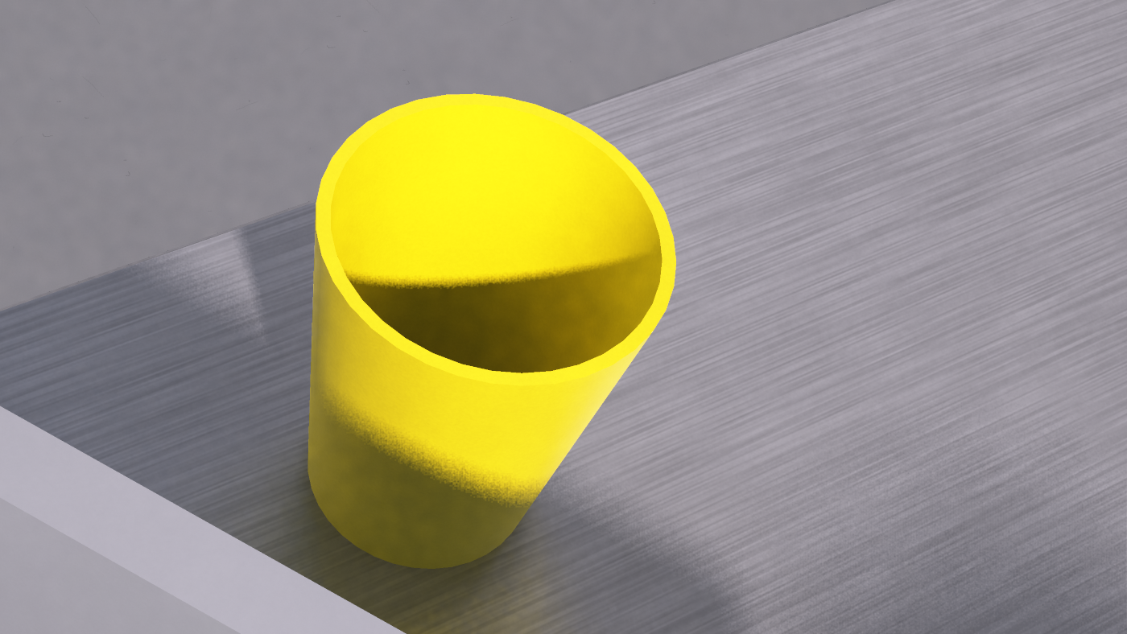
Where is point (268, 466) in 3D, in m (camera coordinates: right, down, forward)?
(-0.068, 0.034, 0.536)

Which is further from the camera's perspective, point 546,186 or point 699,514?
point 699,514

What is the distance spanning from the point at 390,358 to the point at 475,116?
0.216 ft

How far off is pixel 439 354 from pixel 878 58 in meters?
0.183

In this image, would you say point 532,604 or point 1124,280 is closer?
point 532,604

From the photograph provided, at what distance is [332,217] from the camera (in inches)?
18.67

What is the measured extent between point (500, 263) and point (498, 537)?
0.062 metres

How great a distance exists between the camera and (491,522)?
1.685 feet

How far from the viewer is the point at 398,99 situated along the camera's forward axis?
1617mm

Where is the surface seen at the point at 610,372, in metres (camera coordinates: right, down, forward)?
(0.009, 0.011, 0.465)

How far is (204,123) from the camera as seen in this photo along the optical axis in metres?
1.565

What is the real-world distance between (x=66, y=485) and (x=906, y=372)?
0.312 m

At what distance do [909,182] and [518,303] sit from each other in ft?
0.497

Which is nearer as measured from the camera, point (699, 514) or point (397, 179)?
point (397, 179)

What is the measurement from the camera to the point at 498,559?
1.755 ft

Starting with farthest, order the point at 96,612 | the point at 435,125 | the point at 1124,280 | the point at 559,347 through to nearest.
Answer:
the point at 1124,280, the point at 559,347, the point at 435,125, the point at 96,612

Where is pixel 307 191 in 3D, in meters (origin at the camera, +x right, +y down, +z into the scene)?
(-0.169, -0.084, 1.551)

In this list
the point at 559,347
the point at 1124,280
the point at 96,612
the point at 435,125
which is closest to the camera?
the point at 96,612

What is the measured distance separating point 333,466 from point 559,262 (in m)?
0.067

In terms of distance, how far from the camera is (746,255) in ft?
1.989

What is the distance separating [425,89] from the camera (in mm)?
1628

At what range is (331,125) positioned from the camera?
1.589m

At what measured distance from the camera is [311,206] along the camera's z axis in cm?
58.3
